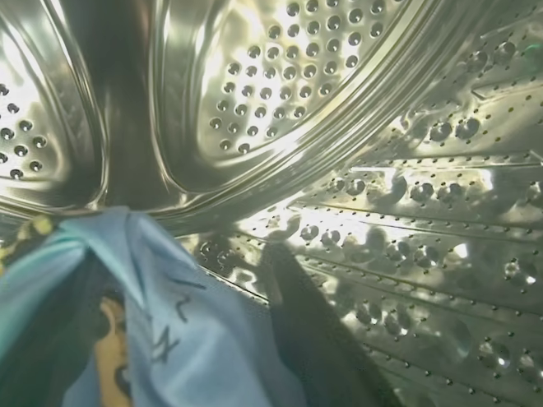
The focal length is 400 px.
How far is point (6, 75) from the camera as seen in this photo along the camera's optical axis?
23.1 centimetres

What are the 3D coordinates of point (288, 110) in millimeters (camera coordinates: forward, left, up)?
(325, -13, 72)

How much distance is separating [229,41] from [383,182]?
0.143m

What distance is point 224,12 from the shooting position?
0.854ft

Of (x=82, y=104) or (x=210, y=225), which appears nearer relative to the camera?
(x=82, y=104)

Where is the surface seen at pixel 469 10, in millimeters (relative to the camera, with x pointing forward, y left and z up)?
(280, -123, 122)

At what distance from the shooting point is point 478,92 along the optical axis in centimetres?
27.4

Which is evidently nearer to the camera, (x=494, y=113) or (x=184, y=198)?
(x=494, y=113)

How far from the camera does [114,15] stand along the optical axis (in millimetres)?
231

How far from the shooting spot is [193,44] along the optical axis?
0.863 ft

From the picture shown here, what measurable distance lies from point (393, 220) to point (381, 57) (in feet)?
0.398

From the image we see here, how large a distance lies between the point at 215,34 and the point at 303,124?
104 millimetres

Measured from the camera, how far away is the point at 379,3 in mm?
291

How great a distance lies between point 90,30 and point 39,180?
123 millimetres

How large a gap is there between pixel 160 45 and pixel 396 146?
0.583ft

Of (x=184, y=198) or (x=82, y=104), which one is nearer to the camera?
(x=82, y=104)

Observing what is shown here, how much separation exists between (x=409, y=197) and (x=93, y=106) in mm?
218

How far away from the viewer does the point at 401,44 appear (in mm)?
304

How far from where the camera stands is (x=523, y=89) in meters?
0.253

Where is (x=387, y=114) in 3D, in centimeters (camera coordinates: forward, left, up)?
(31.6, -8.3, 6.4)

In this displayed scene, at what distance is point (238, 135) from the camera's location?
12.72 inches
